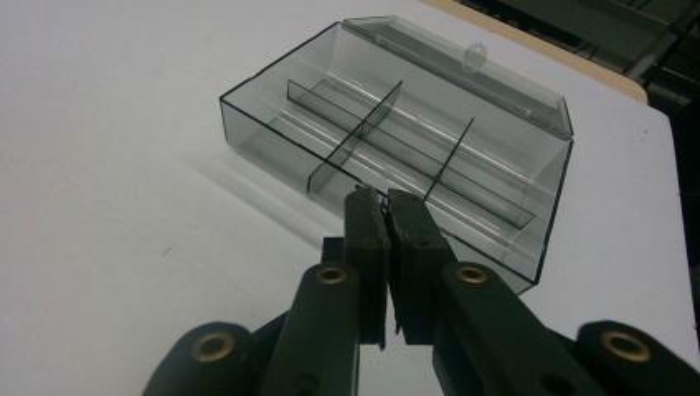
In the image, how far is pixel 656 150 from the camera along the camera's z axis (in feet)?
1.064

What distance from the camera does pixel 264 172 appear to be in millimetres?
228

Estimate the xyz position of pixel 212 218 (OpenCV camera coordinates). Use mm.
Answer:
(-77, 12, 202)

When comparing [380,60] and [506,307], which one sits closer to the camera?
[506,307]

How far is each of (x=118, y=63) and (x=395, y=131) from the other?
0.212 metres

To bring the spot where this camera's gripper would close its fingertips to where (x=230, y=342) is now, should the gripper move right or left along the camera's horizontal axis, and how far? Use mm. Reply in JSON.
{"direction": "left", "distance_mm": 28}

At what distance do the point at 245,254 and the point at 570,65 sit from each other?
450 millimetres

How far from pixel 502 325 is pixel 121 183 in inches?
8.48

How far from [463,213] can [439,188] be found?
0.023m

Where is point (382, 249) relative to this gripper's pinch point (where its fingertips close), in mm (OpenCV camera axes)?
(-2, 5, -34)

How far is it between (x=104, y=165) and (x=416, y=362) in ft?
0.675

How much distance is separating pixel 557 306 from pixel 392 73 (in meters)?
0.194

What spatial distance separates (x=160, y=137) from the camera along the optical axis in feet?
0.752

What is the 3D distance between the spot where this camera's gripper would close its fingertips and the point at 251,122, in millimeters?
110

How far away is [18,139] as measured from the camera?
0.687 ft

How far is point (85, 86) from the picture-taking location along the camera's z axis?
24.4 centimetres

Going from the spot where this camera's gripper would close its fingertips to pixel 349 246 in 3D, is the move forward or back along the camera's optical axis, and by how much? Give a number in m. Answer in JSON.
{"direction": "back", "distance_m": 0.034}

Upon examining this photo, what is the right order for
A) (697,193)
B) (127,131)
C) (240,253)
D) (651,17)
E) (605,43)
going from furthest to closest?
(605,43) → (651,17) → (697,193) → (127,131) → (240,253)

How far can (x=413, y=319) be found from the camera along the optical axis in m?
0.079

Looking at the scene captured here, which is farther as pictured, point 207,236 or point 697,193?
point 697,193

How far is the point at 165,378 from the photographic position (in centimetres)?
5.2

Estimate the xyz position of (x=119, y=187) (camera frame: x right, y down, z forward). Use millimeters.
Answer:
(-131, -6, 203)

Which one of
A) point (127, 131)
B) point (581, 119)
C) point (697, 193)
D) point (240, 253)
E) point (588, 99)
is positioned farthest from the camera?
point (697, 193)

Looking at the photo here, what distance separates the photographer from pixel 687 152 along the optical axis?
938mm

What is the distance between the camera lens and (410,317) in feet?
0.260

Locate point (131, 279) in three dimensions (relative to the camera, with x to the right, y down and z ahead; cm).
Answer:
(-10.6, 4.0, 17.4)
